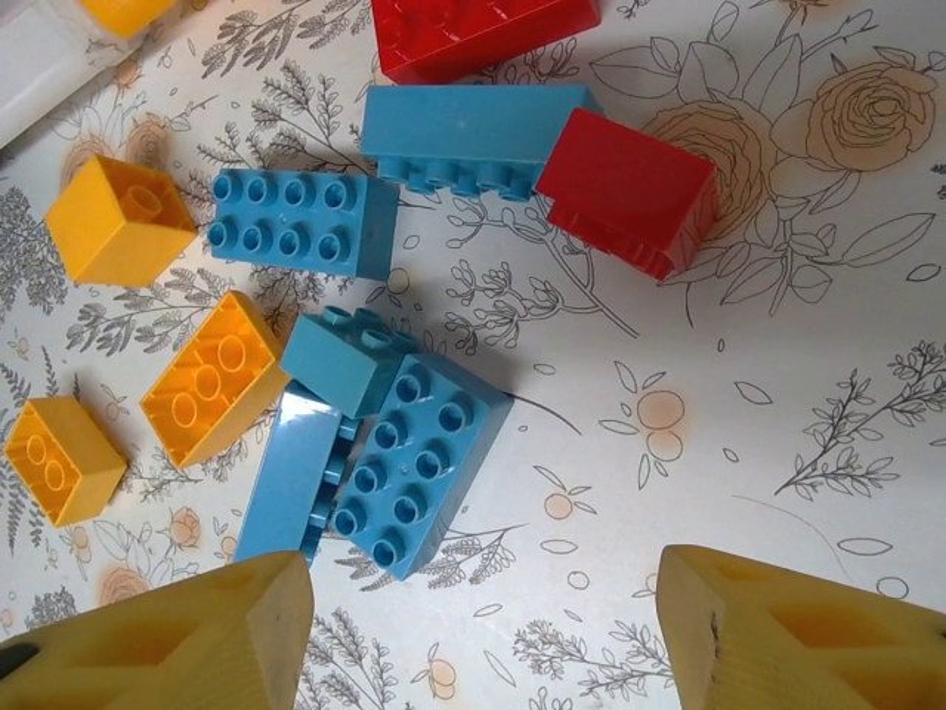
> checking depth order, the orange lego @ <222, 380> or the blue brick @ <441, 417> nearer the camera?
In the comparison between the orange lego @ <222, 380> and the blue brick @ <441, 417>, the closer to the camera is the blue brick.
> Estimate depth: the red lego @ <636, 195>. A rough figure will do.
The red lego @ <636, 195> has a depth from the camera of 12 centimetres.
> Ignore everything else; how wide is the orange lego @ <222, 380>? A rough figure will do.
The physical width of the orange lego @ <222, 380> comes out to 4 centimetres.
